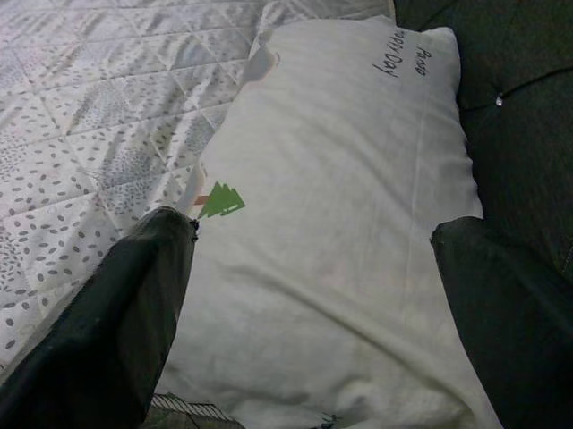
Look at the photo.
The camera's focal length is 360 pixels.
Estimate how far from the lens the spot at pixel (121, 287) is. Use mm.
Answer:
62mm
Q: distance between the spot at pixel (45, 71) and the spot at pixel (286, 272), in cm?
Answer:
50.2cm
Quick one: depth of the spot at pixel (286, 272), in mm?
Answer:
275mm
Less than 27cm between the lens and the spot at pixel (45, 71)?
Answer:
nope
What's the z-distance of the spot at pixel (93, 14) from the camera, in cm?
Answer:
63.8cm
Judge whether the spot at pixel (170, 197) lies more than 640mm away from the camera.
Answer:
nope
